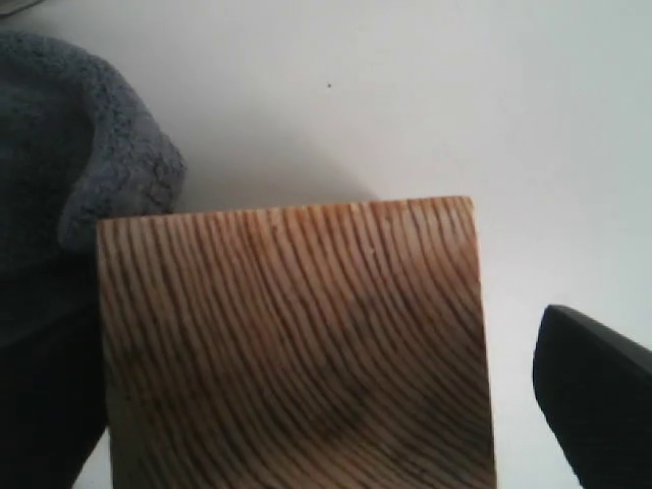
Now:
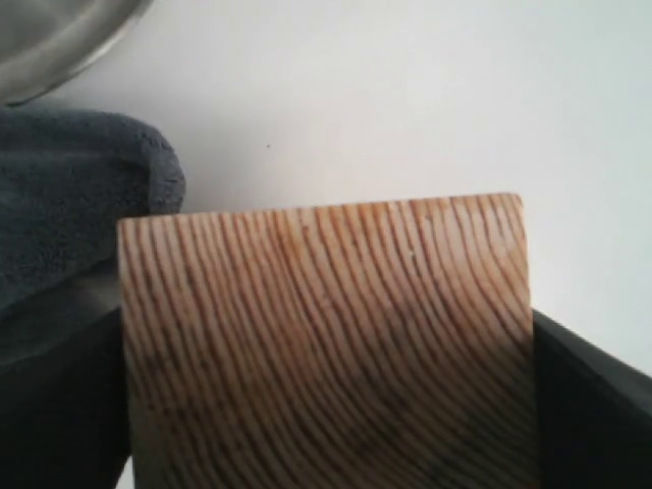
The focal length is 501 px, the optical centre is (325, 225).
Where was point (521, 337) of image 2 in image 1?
moved
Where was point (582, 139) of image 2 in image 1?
out of view
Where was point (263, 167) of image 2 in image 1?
[324, 111]
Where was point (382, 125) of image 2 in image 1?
[487, 61]
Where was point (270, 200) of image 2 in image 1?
[331, 155]
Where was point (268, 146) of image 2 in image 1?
[332, 83]
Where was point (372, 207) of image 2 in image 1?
moved
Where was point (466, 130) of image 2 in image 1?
[601, 74]
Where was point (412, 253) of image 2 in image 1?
moved
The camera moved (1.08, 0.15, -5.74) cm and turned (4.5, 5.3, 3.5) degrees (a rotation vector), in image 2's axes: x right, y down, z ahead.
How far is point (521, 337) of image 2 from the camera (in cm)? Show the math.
In image 1: it moved, so can't triangulate
Depth: about 9.2 cm
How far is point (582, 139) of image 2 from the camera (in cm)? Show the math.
In image 1: out of view, so can't triangulate
Depth: about 28.5 cm
